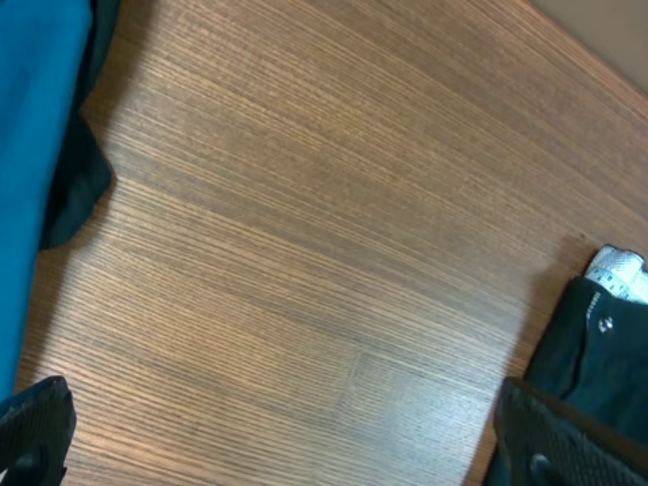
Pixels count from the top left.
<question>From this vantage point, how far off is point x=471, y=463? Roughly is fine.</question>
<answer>30 centimetres</answer>
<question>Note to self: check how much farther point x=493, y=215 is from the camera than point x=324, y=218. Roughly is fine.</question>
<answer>5 centimetres</answer>
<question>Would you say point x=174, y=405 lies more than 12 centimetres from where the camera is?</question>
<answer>Yes</answer>
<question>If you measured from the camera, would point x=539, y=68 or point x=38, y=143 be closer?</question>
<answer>Point x=38, y=143</answer>
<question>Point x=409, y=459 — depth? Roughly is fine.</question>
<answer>28 centimetres</answer>
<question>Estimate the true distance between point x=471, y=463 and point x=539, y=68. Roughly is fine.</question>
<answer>28 centimetres</answer>
